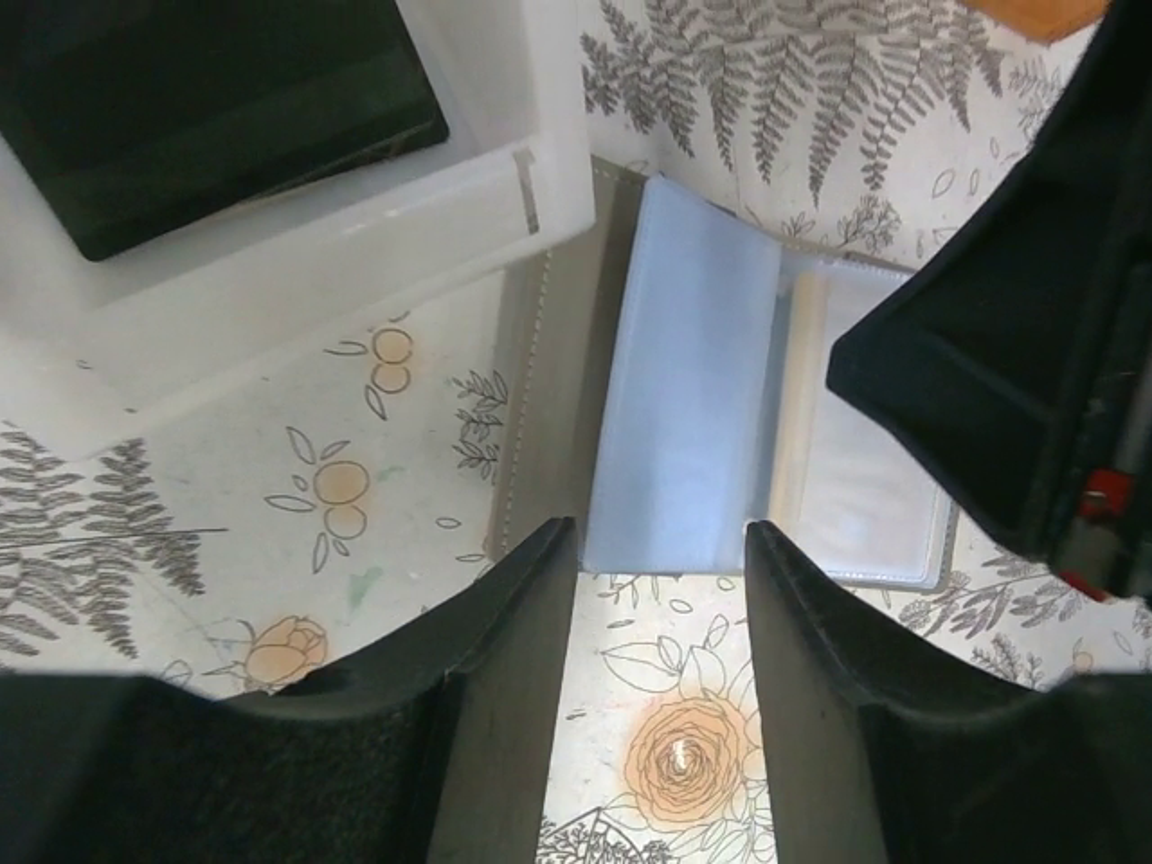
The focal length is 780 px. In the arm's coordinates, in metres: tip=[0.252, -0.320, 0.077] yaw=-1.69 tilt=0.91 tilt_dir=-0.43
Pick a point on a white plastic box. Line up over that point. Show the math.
White plastic box: pixel (94, 346)
Spot straight below the gripper: (604, 513)
Gap right in the picture ≈ -0.098 m
Gap up in the picture ≈ 0.036 m
Picture right, in the arm's axes = (cos(yaw), sin(yaw)) = (cos(-1.69), sin(-1.69)) = (-0.119, -0.993)
Picture up, in the arm's axes = (-sin(yaw), cos(yaw)) = (0.993, -0.119)
Move = gap right · picture right + gap up · picture up = -0.098 · (-0.119, -0.993) + 0.036 · (0.993, -0.119) = (0.047, 0.093) m
New position = tip + move = (0.252, -0.320) + (0.047, 0.093) = (0.299, -0.227) m
Length of the move = √(0.047² + 0.093²) = 0.104 m
Lined up before the move (within 0.02 m)? 0.104 ≥ 0.02, so no
